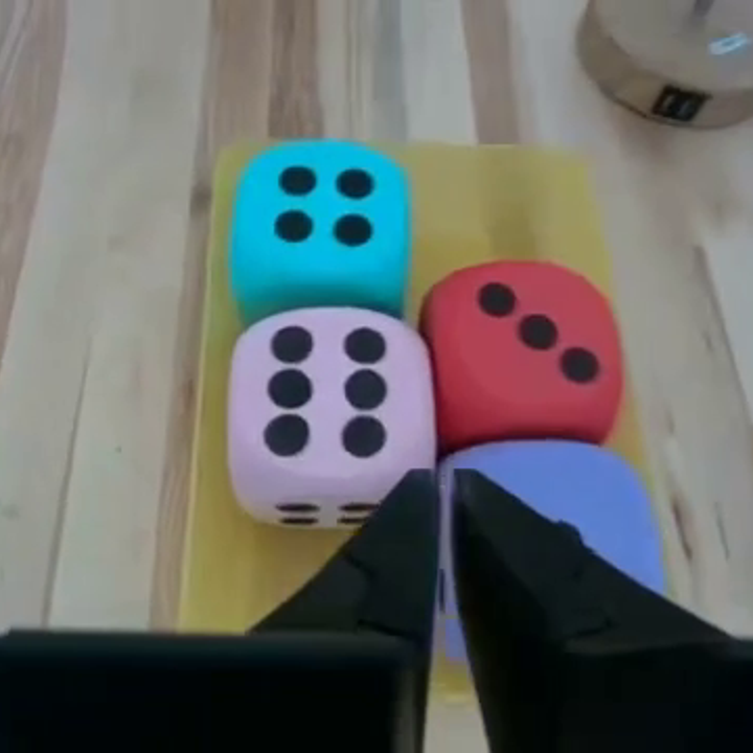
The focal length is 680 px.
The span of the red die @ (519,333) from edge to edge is 7.8cm.
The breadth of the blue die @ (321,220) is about 7.8cm.
